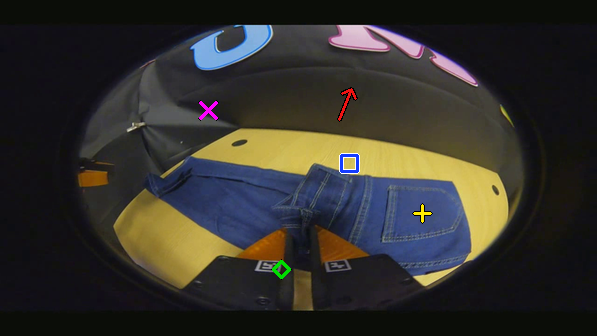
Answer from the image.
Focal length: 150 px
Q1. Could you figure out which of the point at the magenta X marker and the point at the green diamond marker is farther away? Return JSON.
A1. {"estimate": "point at the magenta X marker"}

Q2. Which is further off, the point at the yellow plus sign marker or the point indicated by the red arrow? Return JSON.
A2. {"estimate": "point indicated by the red arrow"}

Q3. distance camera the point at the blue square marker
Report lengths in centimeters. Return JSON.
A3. {"estimate_cm": 31.0}

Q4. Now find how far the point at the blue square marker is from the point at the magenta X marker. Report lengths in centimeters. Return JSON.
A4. {"estimate_cm": 54.6}

